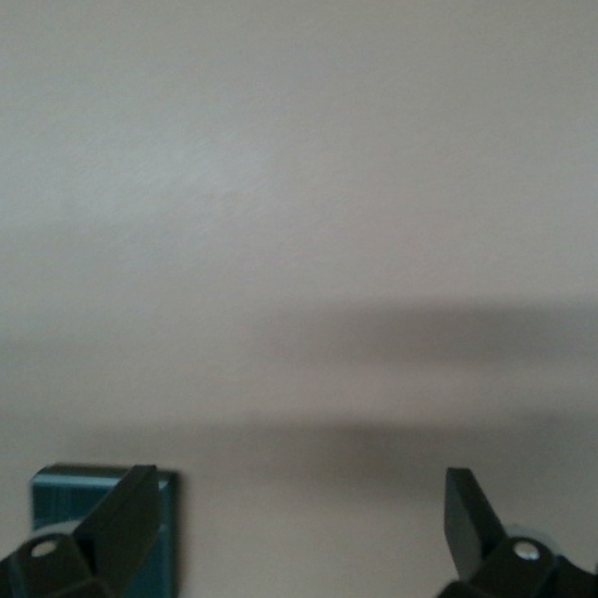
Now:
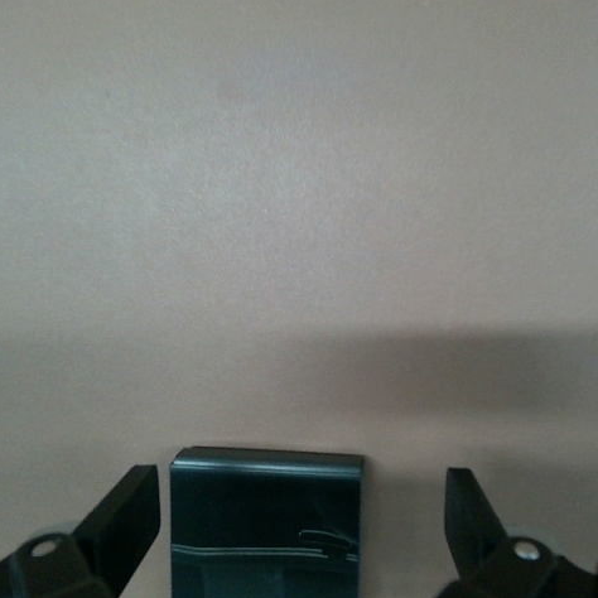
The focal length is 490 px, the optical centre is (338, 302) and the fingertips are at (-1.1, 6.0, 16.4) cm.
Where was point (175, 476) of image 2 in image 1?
[42, 489]
